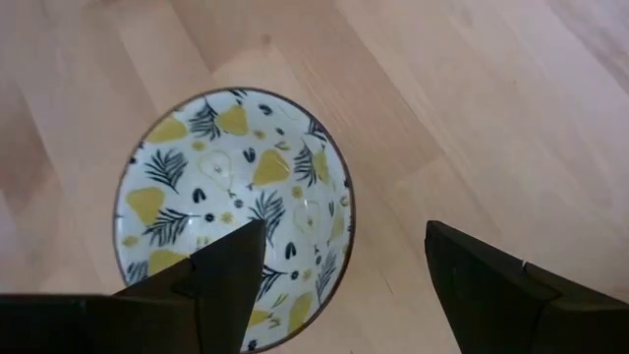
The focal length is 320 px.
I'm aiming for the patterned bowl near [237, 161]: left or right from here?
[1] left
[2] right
[1]

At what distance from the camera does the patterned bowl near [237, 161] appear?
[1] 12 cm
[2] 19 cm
[2]

